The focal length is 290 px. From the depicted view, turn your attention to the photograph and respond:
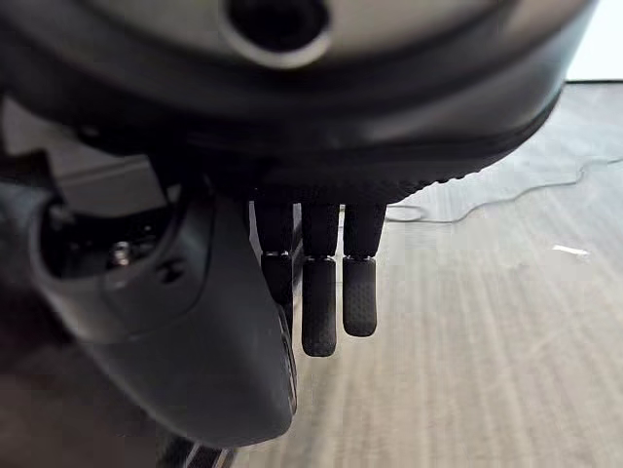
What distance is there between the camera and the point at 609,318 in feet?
0.697

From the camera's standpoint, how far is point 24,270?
0.254ft

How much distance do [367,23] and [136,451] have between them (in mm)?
148

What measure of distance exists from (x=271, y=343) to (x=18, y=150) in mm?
59

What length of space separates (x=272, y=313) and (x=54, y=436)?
85 millimetres

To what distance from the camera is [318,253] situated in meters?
0.132

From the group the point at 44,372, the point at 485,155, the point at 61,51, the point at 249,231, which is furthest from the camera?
the point at 249,231

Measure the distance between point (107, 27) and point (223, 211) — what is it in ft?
0.105

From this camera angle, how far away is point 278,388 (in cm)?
7.3

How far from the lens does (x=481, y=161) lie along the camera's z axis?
6.4cm

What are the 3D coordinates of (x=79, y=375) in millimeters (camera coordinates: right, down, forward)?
(-74, 42, 94)

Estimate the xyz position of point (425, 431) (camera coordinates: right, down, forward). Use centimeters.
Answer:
(6.7, 10.7, 16.9)

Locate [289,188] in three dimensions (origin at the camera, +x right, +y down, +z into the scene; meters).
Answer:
(-0.006, -0.015, 0.078)

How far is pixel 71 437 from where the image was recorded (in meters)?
0.095

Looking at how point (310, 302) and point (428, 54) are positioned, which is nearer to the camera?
point (428, 54)

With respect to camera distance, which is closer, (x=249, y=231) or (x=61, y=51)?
(x=61, y=51)

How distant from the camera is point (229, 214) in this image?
0.202 feet

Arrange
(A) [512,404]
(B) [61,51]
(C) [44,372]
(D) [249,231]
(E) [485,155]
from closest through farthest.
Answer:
(B) [61,51], (E) [485,155], (C) [44,372], (D) [249,231], (A) [512,404]

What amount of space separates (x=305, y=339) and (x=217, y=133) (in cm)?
9.7

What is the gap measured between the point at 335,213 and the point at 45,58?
94 millimetres

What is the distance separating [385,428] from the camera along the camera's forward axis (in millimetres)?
173

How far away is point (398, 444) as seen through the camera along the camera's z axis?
165 mm

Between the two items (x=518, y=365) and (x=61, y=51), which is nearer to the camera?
(x=61, y=51)
